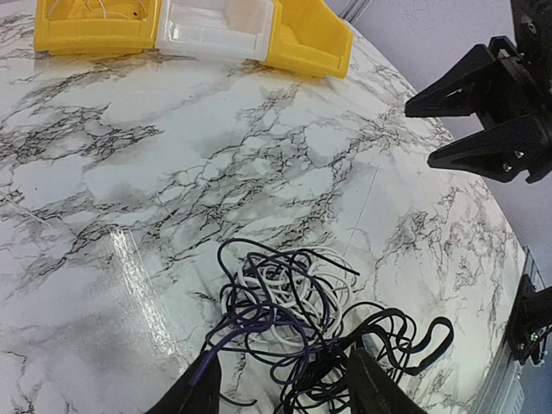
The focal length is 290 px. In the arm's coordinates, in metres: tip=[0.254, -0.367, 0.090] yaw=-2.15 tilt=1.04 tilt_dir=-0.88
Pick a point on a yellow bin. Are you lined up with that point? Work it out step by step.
Yellow bin: pixel (311, 40)
Where the gripper would land if lowered straight down: (223, 364)
Offset right in the picture ≈ 0.085 m
Offset up in the picture ≈ 0.415 m
Picture right, in the arm's axes = (cos(yaw), sin(yaw)) = (cos(-2.15), sin(-2.15)) = (-0.547, -0.837)
Picture up, in the arm's axes = (-sin(yaw), cos(yaw)) = (0.837, -0.547)
Move = offset right · picture right + offset up · picture up = 0.085 · (-0.547, -0.837) + 0.415 · (0.837, -0.547) = (0.301, -0.298) m
Goal = tip + move = (0.254, -0.367) + (0.301, -0.298) = (0.555, -0.665) m
Length of the move = √(0.301² + (-0.298)²) = 0.424 m
Lined up (within 0.02 m)? 0.424 ≥ 0.02, so no
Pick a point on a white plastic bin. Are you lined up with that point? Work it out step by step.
White plastic bin: pixel (213, 29)
Where the gripper would land if lowered straight down: (223, 364)
Offset right in the picture ≈ -0.054 m
Offset up in the picture ≈ 0.284 m
Picture right, in the arm's axes = (cos(yaw), sin(yaw)) = (cos(-2.15), sin(-2.15)) = (-0.547, -0.837)
Picture up, in the arm's axes = (-sin(yaw), cos(yaw)) = (0.837, -0.547)
Move = offset right · picture right + offset up · picture up = -0.054 · (-0.547, -0.837) + 0.284 · (0.837, -0.547) = (0.267, -0.110) m
Goal = tip + move = (0.254, -0.367) + (0.267, -0.110) = (0.521, -0.477) m
Length of the move = √(0.267² + (-0.110)²) = 0.289 m
Lined up (within 0.02 m)? 0.289 ≥ 0.02, so no
